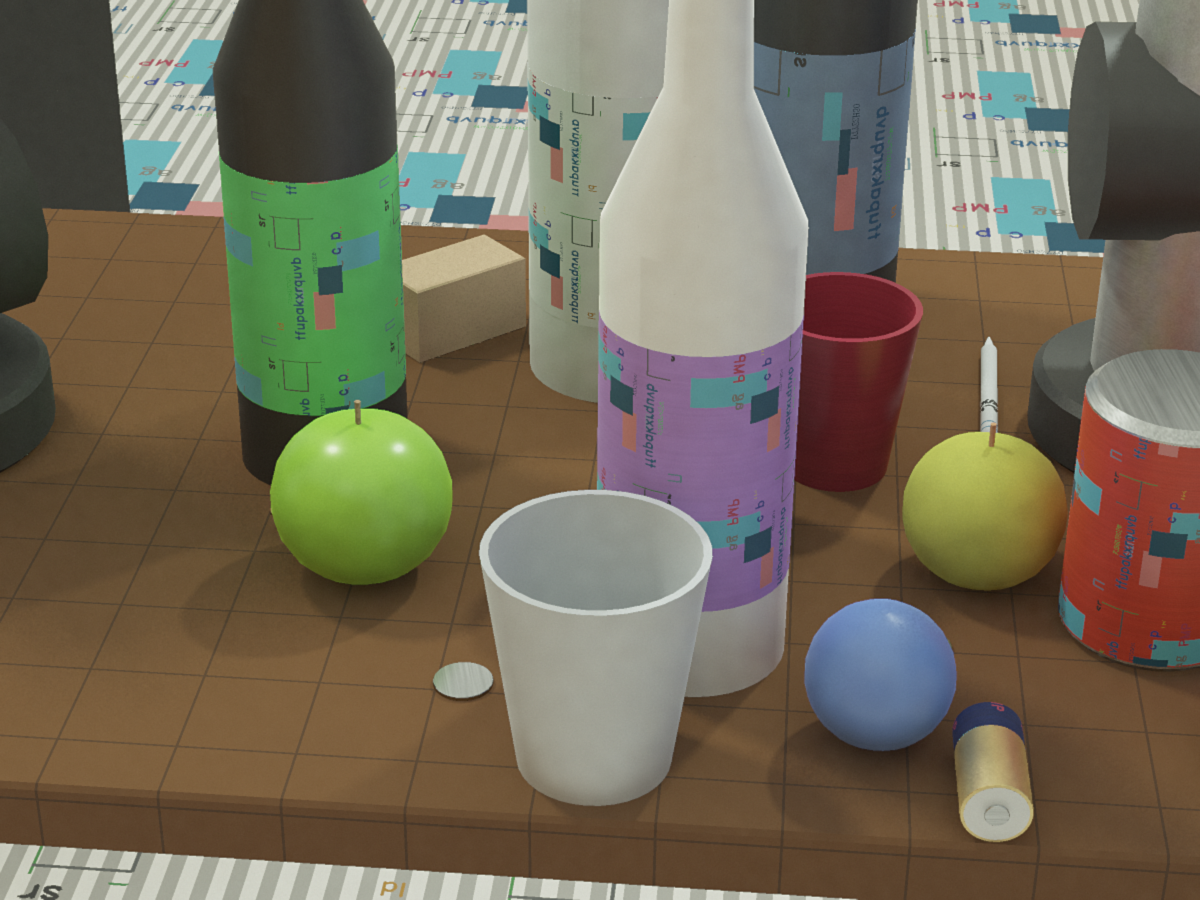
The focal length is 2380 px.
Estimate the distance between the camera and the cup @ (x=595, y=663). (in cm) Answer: About 82.6 centimetres from the camera.
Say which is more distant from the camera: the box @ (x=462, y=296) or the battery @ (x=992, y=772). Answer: The farther one is the box.
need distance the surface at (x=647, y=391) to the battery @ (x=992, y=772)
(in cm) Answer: Somewhere around 18.4 centimetres.
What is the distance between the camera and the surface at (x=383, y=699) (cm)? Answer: The depth is 92.4 centimetres.
